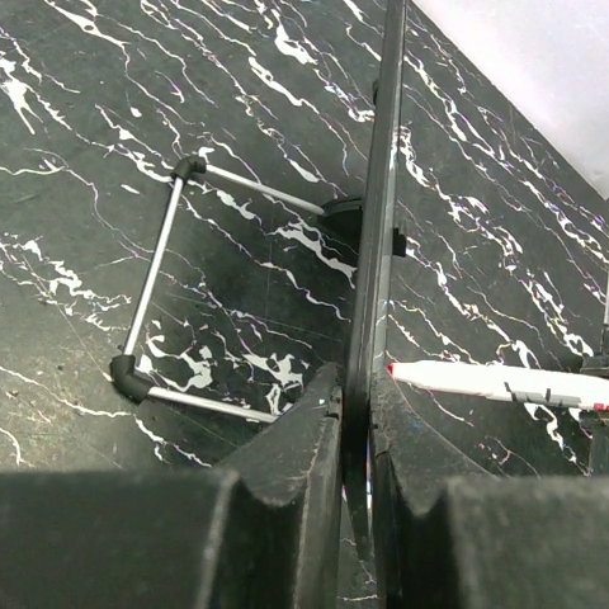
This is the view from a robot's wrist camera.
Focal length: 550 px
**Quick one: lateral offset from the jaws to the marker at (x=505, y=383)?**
4.2 cm right.

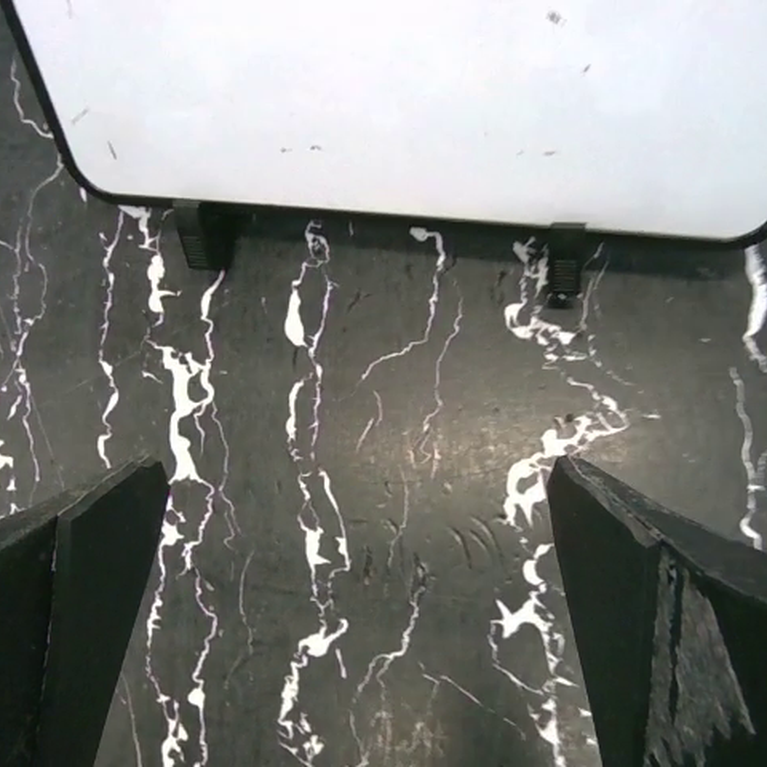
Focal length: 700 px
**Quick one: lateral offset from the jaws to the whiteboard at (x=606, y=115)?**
8.5 cm right.

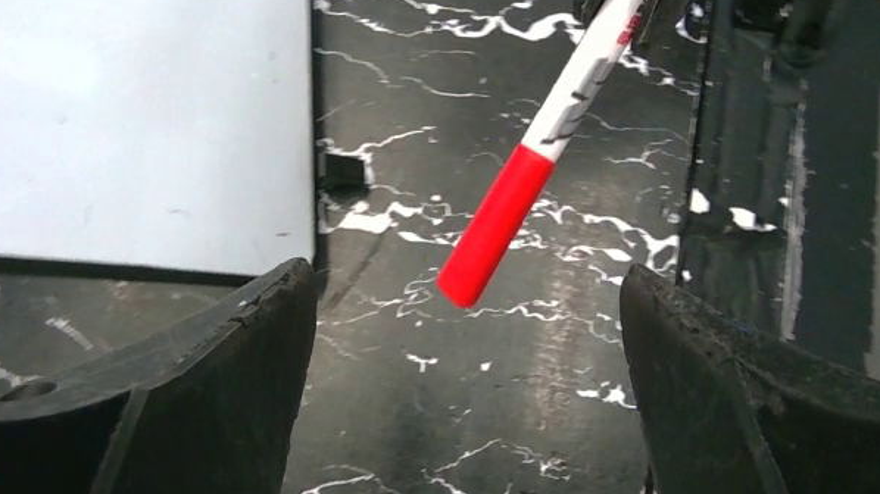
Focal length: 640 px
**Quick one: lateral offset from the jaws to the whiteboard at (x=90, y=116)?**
14.0 cm left.

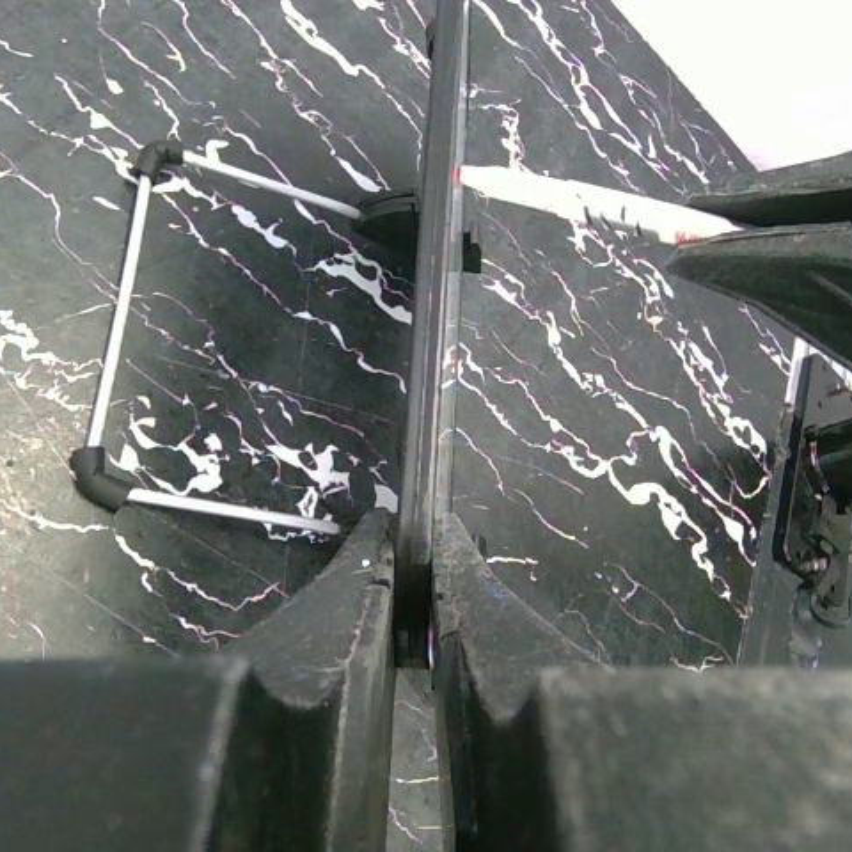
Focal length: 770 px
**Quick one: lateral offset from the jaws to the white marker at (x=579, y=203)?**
4.5 cm right.

